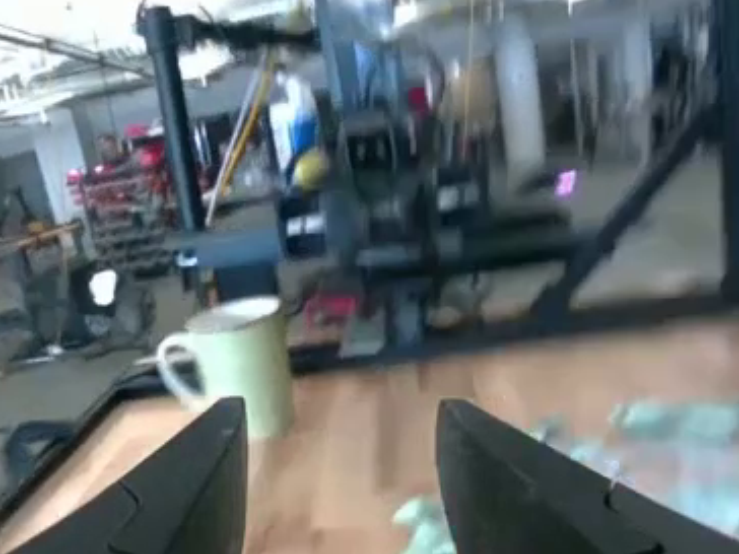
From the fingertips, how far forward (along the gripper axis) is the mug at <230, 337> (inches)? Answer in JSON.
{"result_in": 13.8}

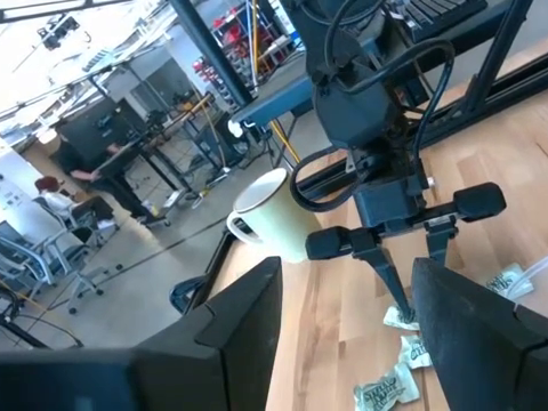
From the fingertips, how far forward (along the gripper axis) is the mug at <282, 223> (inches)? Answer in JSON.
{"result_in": 14.7}

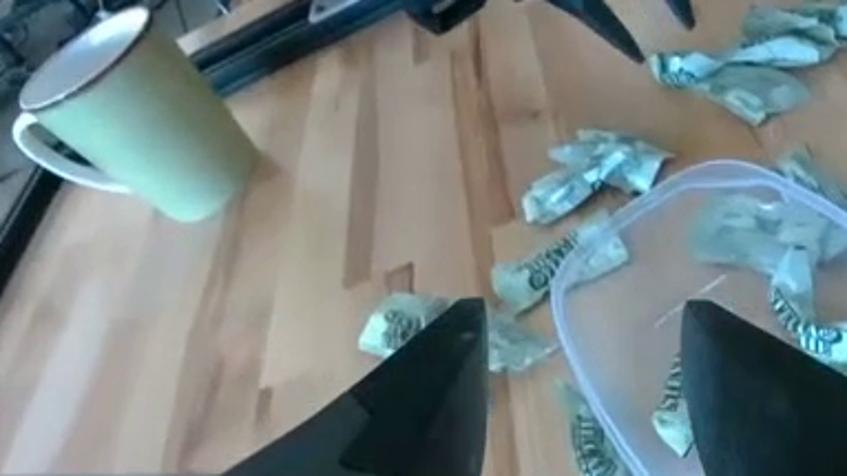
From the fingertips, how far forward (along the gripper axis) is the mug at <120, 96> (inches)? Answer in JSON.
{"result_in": 12.2}

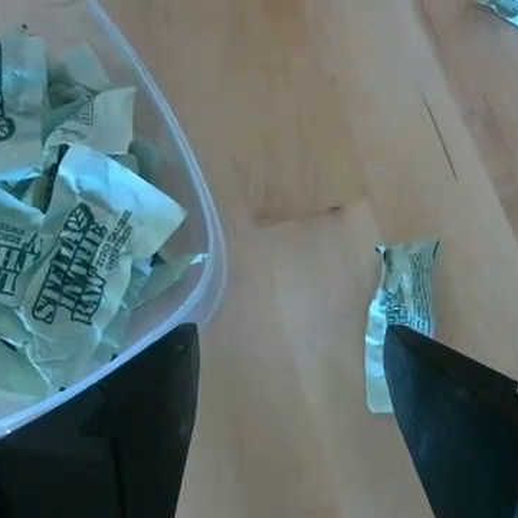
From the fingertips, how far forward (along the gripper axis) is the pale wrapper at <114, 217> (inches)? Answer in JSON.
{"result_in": 0.8}

